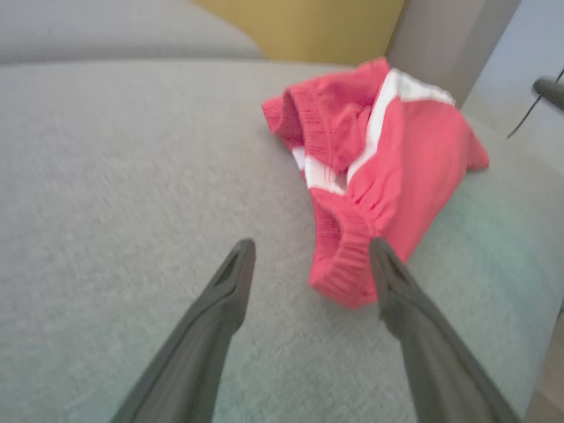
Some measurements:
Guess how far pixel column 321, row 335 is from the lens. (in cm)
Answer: 13.5 centimeters
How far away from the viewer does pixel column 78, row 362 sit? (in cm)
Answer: 10.3 centimeters
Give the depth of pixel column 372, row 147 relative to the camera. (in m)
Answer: 0.180 meters
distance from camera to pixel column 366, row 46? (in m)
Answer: 0.715 meters
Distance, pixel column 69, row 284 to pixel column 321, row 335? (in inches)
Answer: 4.4 inches
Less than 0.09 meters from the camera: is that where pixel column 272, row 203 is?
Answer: no
